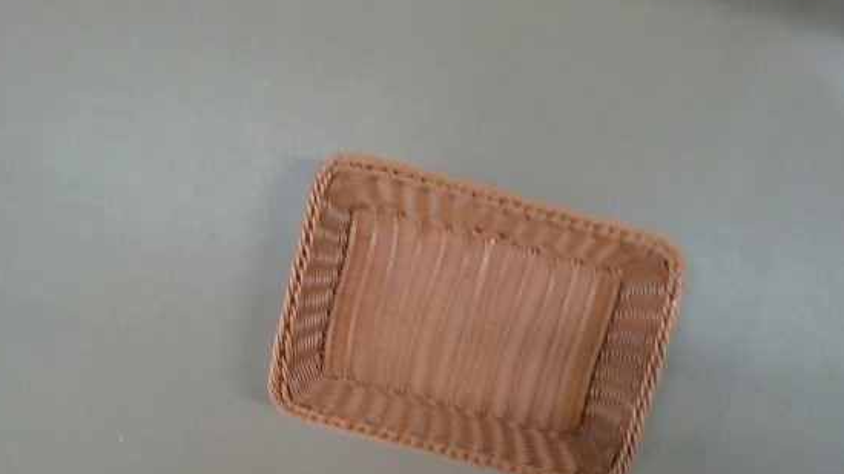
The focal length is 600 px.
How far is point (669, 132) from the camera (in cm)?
57.7
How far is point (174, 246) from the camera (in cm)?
58.5
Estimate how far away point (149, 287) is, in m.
0.589
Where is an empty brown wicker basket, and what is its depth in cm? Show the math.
Position in the image: (491, 206)
Edge pixels: (290, 276), (658, 372)
Apparent size = sqrt((658 - 290)**2 + (372 - 276)**2) = 380 px
True size ~ 34.1 cm
Depth = focal length * true size / apparent size = 600 * 34.1 / 380 = 53.8 cm
